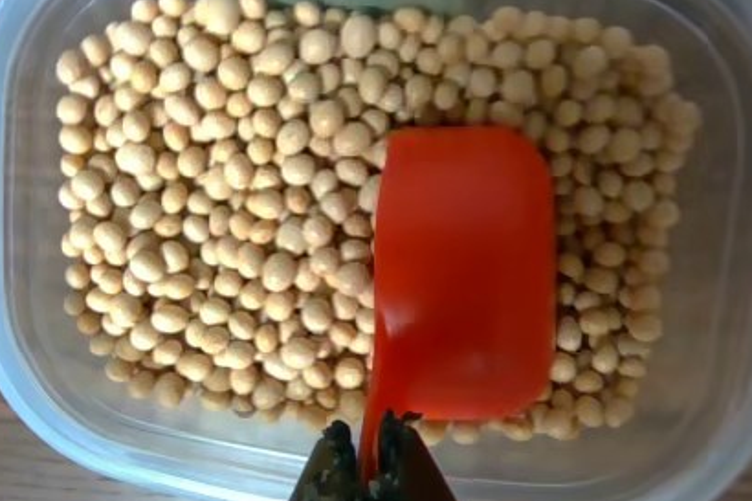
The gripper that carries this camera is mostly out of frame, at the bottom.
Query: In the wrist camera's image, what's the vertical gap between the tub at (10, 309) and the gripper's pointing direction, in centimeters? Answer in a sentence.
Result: That's 0.8 cm up, gripper frame.
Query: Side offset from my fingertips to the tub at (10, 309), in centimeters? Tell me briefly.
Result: Close to 7.5 cm left.
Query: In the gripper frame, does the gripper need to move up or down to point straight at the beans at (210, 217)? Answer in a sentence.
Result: For pointing at the beans at (210, 217), the required vertical shift in the gripper's own frame is up.
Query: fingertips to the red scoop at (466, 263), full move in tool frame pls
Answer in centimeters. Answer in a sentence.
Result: You'd move 2.2 cm right, 2.6 cm up and 2.9 cm forward.
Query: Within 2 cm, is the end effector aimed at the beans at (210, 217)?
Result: no
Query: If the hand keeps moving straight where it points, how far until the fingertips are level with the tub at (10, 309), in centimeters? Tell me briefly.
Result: Around 4.3 cm to go.
